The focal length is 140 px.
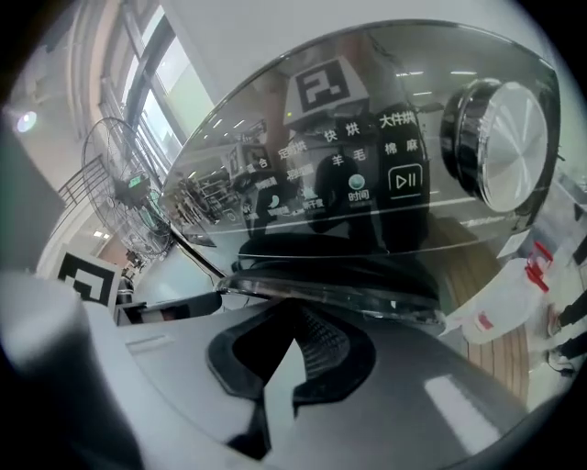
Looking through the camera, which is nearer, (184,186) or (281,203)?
(281,203)

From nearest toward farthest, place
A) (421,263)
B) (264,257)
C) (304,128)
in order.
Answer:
(304,128)
(421,263)
(264,257)

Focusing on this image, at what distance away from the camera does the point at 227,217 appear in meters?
0.129

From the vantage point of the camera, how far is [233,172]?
0.088 meters

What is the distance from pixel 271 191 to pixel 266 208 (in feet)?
0.057

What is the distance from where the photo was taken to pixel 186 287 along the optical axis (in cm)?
137.7

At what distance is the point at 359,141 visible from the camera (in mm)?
54

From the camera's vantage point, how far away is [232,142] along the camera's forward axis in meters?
0.073

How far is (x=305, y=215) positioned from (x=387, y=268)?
0.304ft

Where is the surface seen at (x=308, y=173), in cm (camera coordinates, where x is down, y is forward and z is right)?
(-3.2, 7.3, 0.7)

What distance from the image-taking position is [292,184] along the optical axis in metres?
0.081

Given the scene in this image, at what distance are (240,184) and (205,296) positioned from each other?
0.507ft

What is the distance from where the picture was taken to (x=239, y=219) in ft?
0.407

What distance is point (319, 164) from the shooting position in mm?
68

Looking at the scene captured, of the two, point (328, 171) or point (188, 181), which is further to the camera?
point (188, 181)

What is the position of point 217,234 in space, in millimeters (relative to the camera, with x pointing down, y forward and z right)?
(4, 170, -105)

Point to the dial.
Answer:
(500, 148)

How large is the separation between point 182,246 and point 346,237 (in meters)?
0.941
